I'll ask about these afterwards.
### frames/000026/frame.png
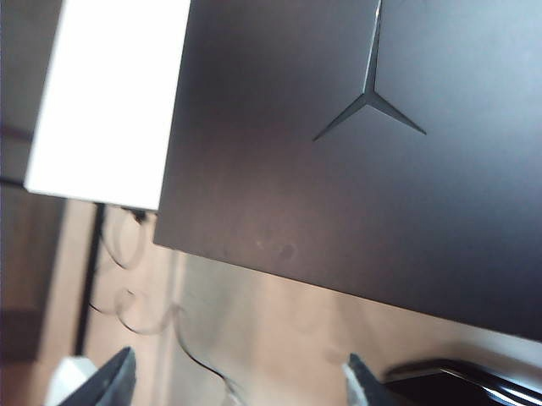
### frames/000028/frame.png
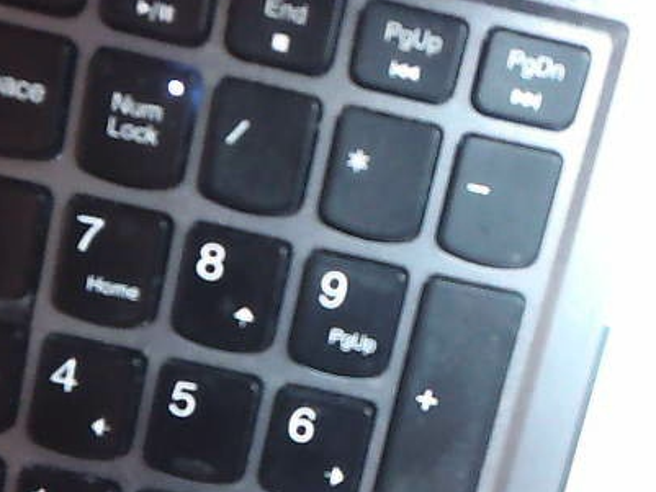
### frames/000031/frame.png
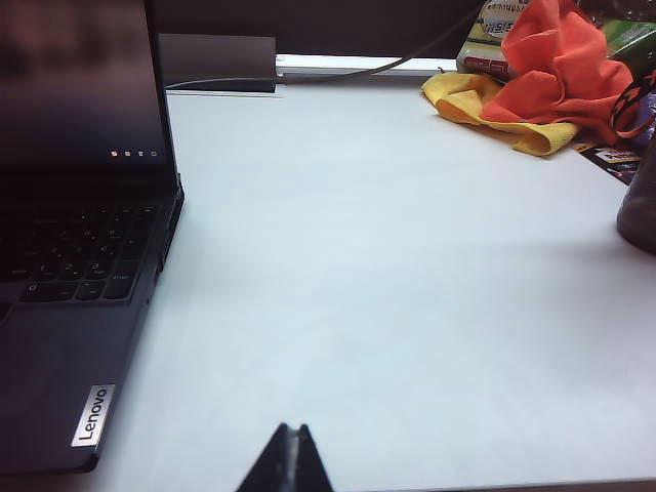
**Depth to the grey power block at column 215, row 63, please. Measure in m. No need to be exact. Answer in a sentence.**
Measured from the camera, the grey power block at column 215, row 63 is 0.70 metres away.

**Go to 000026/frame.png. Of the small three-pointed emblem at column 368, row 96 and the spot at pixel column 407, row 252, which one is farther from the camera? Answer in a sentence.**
Of the spot at pixel column 407, row 252 and the small three-pointed emblem at column 368, row 96, the more distant from the viewpoint is the small three-pointed emblem at column 368, row 96.

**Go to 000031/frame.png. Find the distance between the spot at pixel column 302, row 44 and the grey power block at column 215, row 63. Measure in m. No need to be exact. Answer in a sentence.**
Measured in 3D, the distance from the spot at pixel column 302, row 44 to the grey power block at column 215, row 63 is 0.14 metres.

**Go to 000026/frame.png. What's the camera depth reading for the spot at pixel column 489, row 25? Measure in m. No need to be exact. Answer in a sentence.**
The z-distance from the camera to the spot at pixel column 489, row 25 is 0.16 metres.

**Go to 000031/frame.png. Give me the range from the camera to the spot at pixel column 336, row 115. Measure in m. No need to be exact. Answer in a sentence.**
Measured from the camera, the spot at pixel column 336, row 115 is 0.59 metres away.

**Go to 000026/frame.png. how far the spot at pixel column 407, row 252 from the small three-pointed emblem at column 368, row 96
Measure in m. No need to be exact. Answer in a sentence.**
In the real scene, the spot at pixel column 407, row 252 and the small three-pointed emblem at column 368, row 96 are separated by 0.08 metres, point to point.

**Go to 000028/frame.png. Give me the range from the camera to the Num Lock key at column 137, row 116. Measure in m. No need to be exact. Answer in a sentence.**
The Num Lock key at column 137, row 116 sits 0.09 metres from the camera.

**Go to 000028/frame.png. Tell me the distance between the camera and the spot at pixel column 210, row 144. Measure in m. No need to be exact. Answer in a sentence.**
The spot at pixel column 210, row 144 sits 0.10 metres from the camera.

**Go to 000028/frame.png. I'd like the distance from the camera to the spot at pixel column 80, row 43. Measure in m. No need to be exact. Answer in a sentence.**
The distance from the camera to the spot at pixel column 80, row 43 is 0.09 metres.

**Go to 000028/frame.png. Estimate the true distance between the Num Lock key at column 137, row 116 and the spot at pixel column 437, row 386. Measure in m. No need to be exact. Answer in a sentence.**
A straight line from the Num Lock key at column 137, row 116 to the spot at pixel column 437, row 386 would be 0.05 metres long.

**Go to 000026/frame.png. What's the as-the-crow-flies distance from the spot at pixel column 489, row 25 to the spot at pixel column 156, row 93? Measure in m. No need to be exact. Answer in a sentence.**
From the spot at pixel column 489, row 25 to the spot at pixel column 156, row 93 it is 0.32 metres.

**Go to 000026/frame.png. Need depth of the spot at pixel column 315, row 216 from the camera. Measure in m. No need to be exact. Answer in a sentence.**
The camera is separated from the spot at pixel column 315, row 216 by 0.20 metres.

